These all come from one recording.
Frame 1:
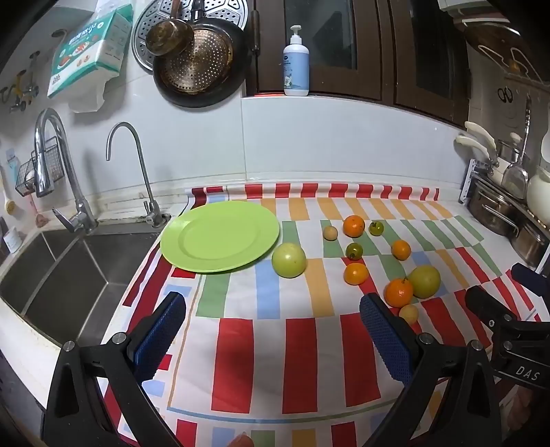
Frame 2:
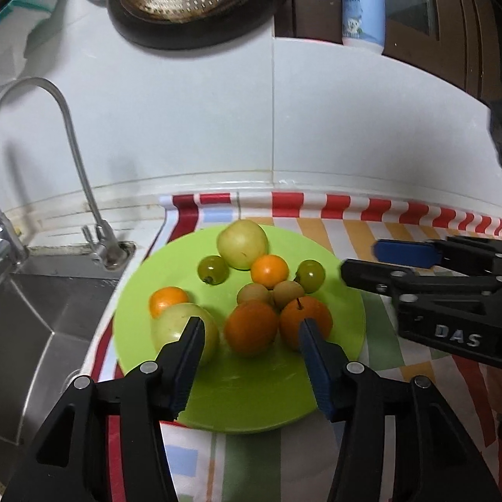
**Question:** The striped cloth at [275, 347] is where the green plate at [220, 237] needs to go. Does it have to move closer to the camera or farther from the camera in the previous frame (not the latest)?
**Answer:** closer

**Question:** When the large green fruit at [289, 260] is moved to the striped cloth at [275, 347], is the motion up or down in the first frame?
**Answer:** down

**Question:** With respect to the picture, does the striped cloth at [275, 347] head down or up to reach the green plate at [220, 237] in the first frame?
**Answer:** up

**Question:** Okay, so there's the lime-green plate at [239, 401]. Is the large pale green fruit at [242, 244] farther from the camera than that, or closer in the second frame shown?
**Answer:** farther

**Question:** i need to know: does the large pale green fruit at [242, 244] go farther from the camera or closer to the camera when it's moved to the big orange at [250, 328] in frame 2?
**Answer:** closer

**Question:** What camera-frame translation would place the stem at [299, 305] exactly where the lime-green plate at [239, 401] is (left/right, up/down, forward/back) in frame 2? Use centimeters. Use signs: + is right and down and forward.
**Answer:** -4.3, 6.3, -2.6

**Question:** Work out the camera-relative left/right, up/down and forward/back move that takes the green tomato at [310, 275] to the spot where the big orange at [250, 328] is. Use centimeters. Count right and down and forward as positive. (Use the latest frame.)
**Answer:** -5.0, 3.3, -4.4

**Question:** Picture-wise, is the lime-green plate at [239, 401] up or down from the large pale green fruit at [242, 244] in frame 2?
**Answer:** down

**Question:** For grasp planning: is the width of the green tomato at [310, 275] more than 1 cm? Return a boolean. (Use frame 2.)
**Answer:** True

